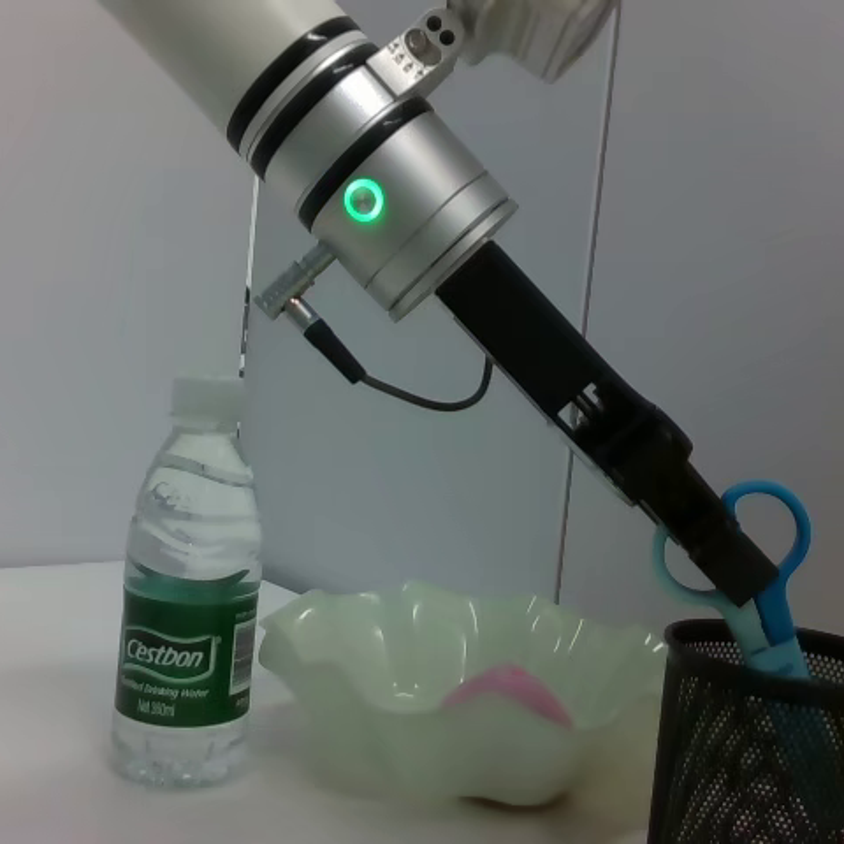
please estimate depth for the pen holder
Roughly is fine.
342 mm
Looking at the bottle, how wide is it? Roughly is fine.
58 mm
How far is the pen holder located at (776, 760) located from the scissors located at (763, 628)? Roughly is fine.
42 mm
